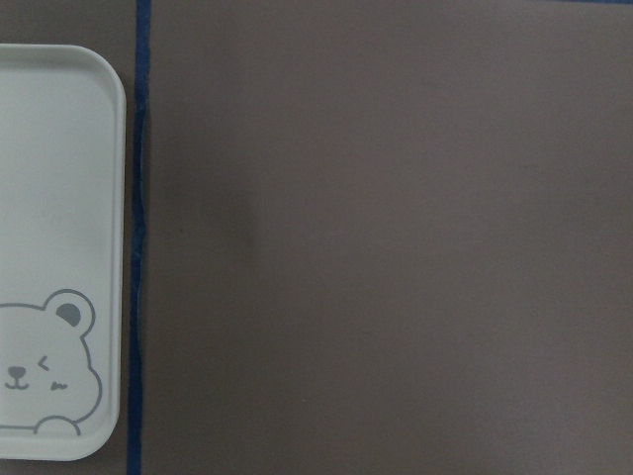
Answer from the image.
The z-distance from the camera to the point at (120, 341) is 30.8 centimeters.
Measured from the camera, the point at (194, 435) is 31.6 centimeters away.
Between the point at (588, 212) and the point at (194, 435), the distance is 31.0 centimeters.
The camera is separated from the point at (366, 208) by 30.9 centimeters.
